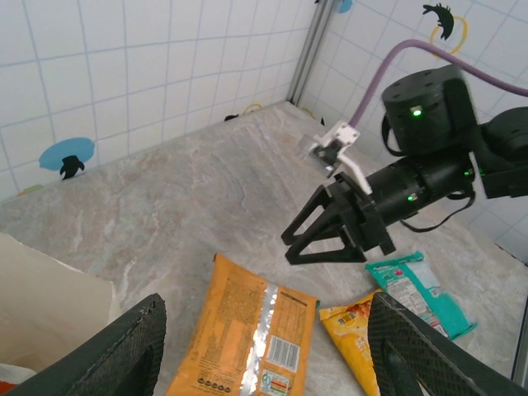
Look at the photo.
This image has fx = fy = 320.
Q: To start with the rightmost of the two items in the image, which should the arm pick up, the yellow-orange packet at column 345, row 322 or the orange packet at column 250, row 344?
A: the yellow-orange packet
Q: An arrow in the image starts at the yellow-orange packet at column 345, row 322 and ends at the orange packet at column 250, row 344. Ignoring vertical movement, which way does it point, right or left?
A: left
